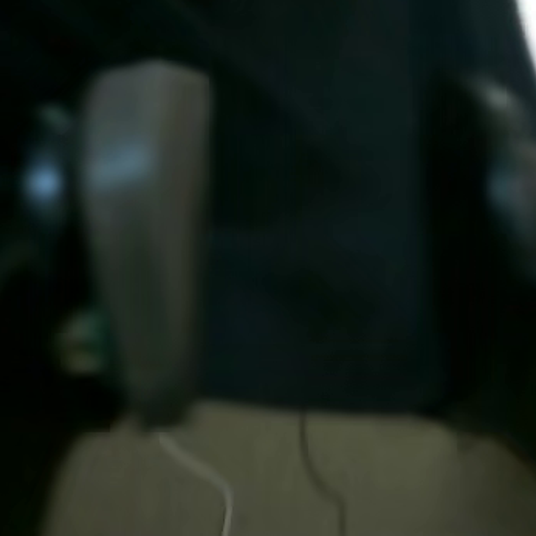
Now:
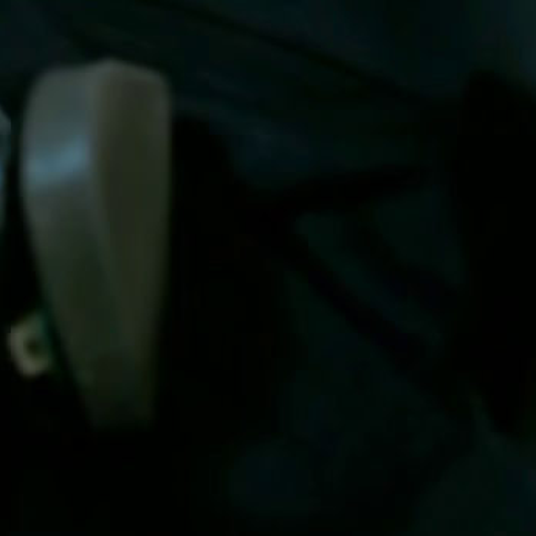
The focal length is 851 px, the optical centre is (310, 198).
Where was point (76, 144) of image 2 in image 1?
moved
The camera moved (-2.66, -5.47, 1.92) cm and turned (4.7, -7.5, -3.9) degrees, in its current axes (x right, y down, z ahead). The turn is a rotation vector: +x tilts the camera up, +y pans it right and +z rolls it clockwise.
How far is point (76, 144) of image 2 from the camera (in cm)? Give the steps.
In image 1: it moved, so can't triangulate
Depth by eye ≈ 8.1 cm
